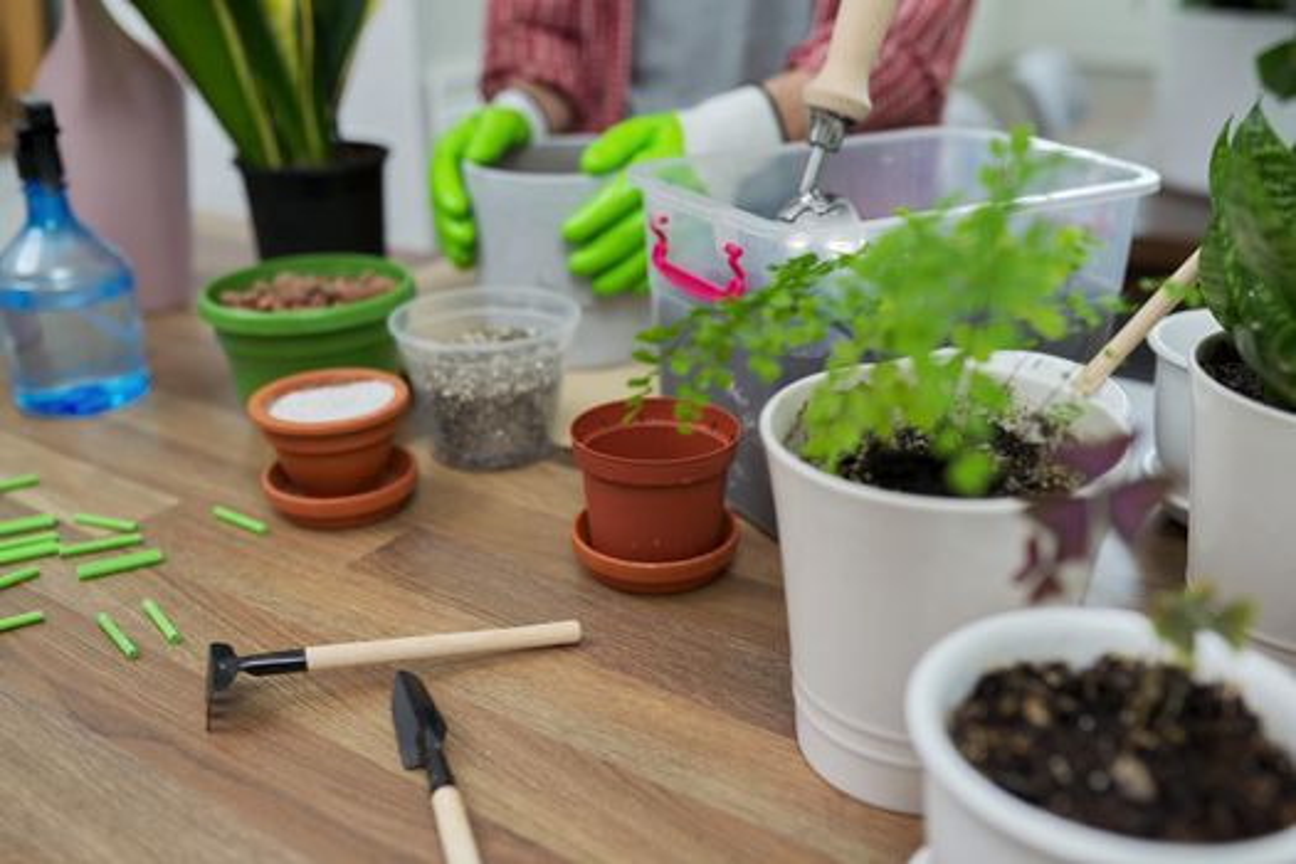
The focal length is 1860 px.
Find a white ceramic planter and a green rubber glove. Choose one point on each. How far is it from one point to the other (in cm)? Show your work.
White ceramic planter: at (889, 586), depth ≈ 72.7 cm
Green rubber glove: at (618, 203), depth ≈ 108.1 cm
Offset in the image plane ≈ 22.3 cm
Depth offset = 108.1 − 72.7 = 35.4 cm
Total distance = √(offset in the image plane² + depth offset²) = √(22.3² + 35.4²) = 41.8 cm
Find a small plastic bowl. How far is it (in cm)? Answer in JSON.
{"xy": [487, 371], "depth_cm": 101.8}
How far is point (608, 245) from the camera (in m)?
1.088
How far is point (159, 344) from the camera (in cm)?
123.1
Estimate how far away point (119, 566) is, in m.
0.935
